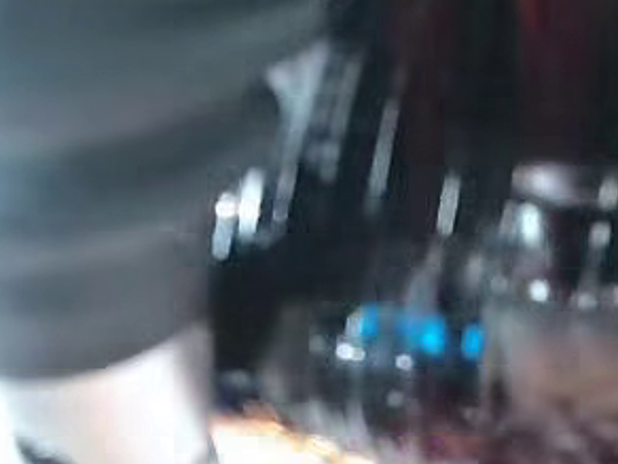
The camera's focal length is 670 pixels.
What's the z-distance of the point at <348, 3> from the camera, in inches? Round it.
3 in

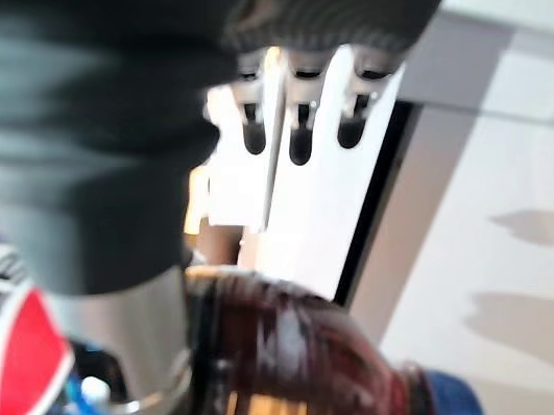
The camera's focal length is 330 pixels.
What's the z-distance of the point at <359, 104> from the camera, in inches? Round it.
6 in

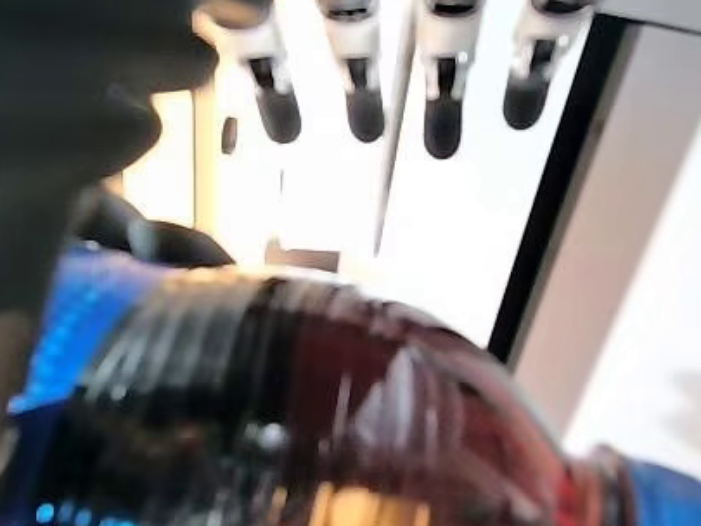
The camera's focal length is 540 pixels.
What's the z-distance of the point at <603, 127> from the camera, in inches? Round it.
10 in

